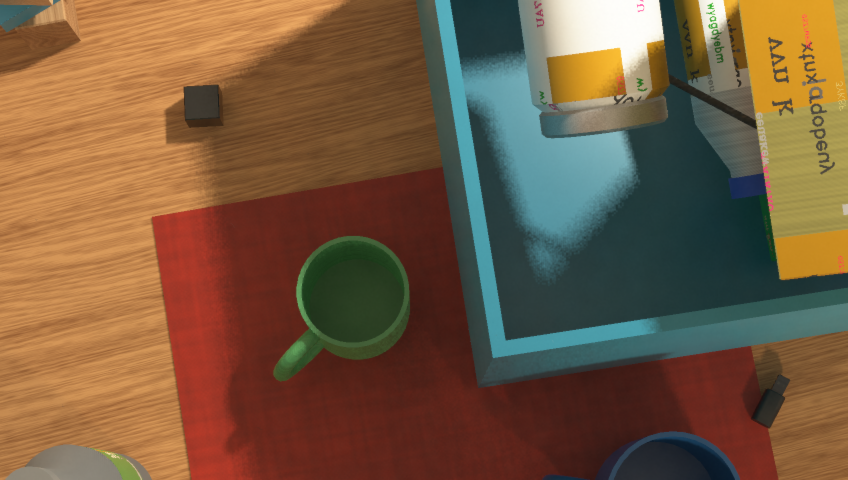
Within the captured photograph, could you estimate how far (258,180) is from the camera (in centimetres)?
112.5

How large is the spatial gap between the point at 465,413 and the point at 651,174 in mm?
204

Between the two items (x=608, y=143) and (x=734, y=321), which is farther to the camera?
(x=608, y=143)

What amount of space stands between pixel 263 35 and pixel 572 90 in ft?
0.979

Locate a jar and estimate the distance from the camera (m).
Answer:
(595,64), 0.914 m

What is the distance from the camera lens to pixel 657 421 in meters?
1.099

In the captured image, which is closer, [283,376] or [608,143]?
[283,376]

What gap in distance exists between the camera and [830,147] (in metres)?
0.796

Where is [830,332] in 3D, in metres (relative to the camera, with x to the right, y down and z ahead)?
(0.269, 0.061, 1.100)

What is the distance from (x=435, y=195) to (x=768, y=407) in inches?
10.27

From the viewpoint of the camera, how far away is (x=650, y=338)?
919 millimetres

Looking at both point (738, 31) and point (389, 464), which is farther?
point (389, 464)

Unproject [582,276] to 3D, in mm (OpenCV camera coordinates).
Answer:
(106, 24, 1111)

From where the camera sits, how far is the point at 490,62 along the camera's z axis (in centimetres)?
113.4

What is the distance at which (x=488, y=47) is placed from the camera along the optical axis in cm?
113.6

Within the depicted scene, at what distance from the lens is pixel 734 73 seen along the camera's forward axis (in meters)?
1.021

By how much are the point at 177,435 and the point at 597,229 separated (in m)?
0.311

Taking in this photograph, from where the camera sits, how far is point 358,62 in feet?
3.735

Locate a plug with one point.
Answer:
(771,402)
